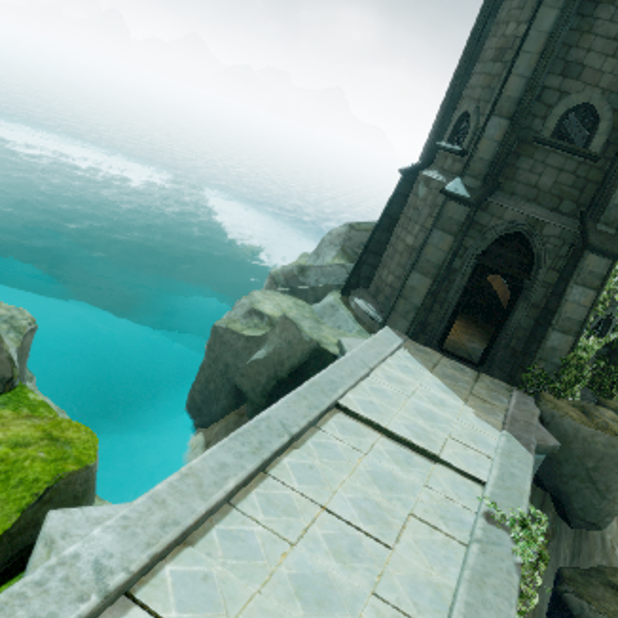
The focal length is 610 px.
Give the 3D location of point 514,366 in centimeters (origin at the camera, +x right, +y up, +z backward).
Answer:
(522, -154, -1622)

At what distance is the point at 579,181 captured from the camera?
1526 cm

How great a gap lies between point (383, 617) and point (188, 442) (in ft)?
37.7

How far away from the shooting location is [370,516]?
8.28 m

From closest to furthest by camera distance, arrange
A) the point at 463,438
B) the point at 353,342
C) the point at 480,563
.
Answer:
the point at 480,563 < the point at 463,438 < the point at 353,342

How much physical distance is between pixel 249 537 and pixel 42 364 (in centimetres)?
1778

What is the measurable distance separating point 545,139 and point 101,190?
71048mm

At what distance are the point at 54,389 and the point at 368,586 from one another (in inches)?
704

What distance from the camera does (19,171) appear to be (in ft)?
238

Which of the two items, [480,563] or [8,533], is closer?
[8,533]

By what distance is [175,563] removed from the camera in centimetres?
612

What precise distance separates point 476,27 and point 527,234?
6236 mm

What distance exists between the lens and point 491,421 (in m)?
13.0

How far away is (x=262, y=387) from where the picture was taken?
16.1 meters

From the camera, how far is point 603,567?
55.1ft

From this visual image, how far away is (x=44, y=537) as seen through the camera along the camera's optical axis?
18.2ft

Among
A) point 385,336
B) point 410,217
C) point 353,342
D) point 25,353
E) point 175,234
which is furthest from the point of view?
point 175,234

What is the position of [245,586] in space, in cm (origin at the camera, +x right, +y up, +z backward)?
(-68, -292, -620)

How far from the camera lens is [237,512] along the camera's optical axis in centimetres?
733

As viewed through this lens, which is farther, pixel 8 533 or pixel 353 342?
pixel 353 342

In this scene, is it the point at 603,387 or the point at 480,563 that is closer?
the point at 480,563

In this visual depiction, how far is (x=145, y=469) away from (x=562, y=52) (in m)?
14.8

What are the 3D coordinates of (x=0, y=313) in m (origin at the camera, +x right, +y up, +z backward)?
(-5.47, -0.10, -10.24)
